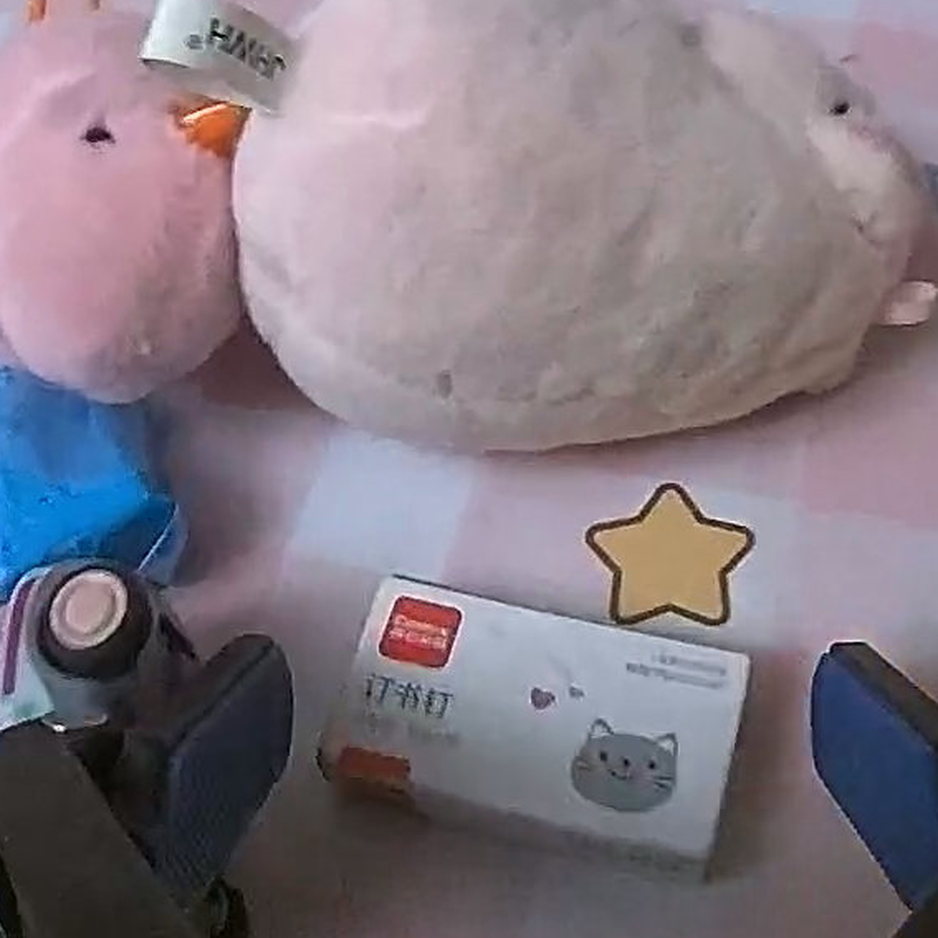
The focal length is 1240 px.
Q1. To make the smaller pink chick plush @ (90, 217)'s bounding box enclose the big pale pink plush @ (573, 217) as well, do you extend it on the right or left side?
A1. Right

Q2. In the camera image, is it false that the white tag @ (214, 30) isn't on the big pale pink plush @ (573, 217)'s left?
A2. Yes

